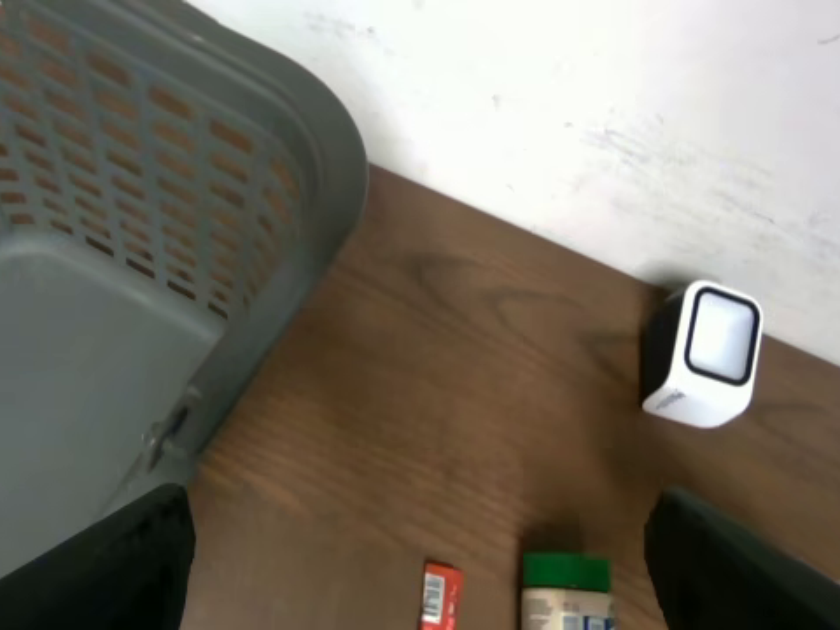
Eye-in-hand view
- If someone looks at a mirrored copy of this photo, which side, right or left, should they search for the green lid?
- left
- Suppose two copies of the green lid slid sideways at the same speed in opposite directions. Which way, right or left, is the one that exits the photo last going?
- left
